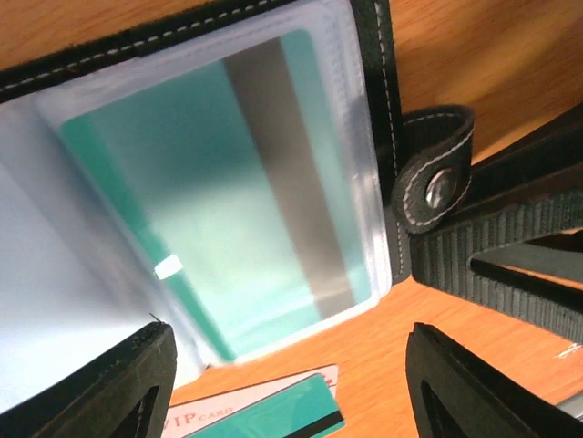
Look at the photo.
Q1. With respect to the gripper, is the white vip card located on the left or on the right?
(A) right
(B) left
A1. (B) left

Q2. Project the fingertip-to-white vip card vector onto the approach axis: how long is it?
(A) 0.011 m
(B) 0.005 m
(C) 0.024 m
A2. (C) 0.024 m

Q3. wrist camera vertical offset from the gripper axis to the white vip card
(A) 0.067 m down
(B) 0.067 m up
A3. (A) 0.067 m down

